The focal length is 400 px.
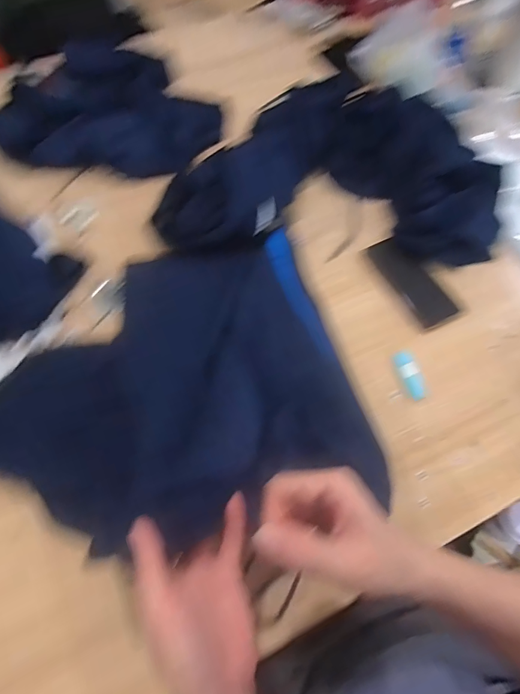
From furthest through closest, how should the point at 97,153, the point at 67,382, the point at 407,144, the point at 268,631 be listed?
the point at 97,153
the point at 407,144
the point at 67,382
the point at 268,631

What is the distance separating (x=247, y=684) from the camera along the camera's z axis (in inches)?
9.96

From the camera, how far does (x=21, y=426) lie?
0.501 metres

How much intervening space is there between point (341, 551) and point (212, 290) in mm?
408

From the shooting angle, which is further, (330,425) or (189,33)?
(189,33)

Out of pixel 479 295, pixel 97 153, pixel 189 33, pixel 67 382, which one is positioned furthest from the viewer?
pixel 189 33

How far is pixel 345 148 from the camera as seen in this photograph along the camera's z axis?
2.226 feet

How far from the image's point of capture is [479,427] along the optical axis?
1.688 feet

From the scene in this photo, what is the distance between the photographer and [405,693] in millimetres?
327

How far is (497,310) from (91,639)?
664mm

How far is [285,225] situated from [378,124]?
23.3 cm

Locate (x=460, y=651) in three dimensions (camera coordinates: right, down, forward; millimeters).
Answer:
(176, 266, 350)

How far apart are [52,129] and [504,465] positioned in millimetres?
912

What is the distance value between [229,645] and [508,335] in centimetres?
52.3

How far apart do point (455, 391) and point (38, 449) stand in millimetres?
535

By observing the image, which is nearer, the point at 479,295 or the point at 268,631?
the point at 268,631

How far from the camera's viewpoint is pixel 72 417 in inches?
19.67

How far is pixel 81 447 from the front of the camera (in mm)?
483

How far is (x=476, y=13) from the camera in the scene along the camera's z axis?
76.5 cm

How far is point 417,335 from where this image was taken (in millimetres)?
565

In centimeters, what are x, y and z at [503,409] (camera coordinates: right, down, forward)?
(31.6, 8.0, 52.0)

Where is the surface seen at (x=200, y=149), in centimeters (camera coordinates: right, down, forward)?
(-10.9, -36.3, 73.6)

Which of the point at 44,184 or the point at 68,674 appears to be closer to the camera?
the point at 68,674
